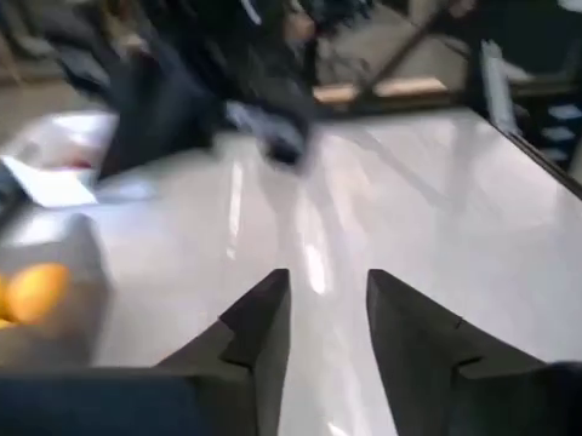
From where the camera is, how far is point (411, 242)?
0.42 metres

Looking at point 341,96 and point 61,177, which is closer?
point 61,177

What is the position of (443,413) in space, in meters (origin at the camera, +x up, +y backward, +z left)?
(-0.032, -0.062, -0.025)

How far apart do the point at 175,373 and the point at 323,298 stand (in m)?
0.35

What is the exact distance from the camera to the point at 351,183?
0.53 metres

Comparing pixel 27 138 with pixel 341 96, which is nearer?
pixel 27 138

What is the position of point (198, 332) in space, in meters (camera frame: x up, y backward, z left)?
(-0.104, -0.355, 0.084)

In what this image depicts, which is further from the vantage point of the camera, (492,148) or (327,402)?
(492,148)

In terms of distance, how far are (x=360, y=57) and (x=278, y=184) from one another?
330.8cm

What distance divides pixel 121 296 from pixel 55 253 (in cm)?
7.5

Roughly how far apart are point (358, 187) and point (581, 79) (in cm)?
51.4

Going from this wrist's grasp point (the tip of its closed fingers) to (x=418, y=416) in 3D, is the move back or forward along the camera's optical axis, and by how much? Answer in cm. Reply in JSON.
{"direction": "back", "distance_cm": 3.7}

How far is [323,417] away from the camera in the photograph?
28.2cm

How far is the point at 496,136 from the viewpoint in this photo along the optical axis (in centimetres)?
60.5

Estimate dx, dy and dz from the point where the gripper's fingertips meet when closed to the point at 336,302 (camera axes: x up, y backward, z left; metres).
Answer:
(-0.059, -0.258, -0.031)

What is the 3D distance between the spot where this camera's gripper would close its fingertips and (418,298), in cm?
2.9

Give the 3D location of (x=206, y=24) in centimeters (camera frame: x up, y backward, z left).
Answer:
(10.7, -21.8, 4.7)

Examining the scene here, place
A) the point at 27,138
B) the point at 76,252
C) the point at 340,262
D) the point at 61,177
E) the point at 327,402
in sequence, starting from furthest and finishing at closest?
the point at 27,138 → the point at 61,177 → the point at 340,262 → the point at 76,252 → the point at 327,402

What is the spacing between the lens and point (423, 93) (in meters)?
0.74

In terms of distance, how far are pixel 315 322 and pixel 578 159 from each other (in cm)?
72.9

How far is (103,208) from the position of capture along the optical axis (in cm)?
53.8

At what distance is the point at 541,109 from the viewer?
2.328 feet

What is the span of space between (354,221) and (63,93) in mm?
4170

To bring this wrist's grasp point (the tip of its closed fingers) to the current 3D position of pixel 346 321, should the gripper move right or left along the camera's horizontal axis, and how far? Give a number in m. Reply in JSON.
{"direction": "right", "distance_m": 0.037}

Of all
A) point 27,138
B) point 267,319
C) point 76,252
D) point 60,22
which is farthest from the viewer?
point 27,138

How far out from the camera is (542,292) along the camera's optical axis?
35.4 centimetres

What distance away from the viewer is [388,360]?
0.09 metres
